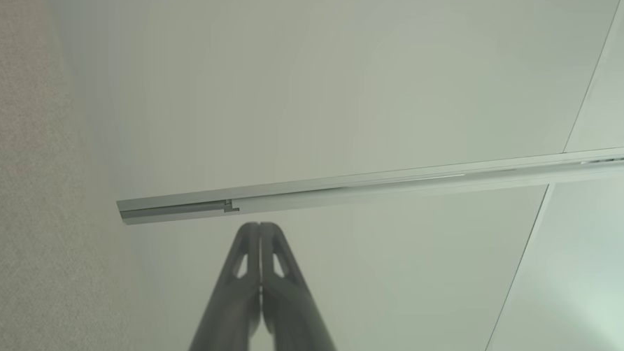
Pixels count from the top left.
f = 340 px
Straight-line distance, the aluminium rail near column 412, row 183 to the spot at column 487, row 10? In metres, please. around 0.356 metres
Find the depth of the spot at column 501, row 85. In metres, please. around 0.759 metres
Which is at less depth: the aluminium rail near column 412, row 183 or the spot at column 487, row 10? the spot at column 487, row 10
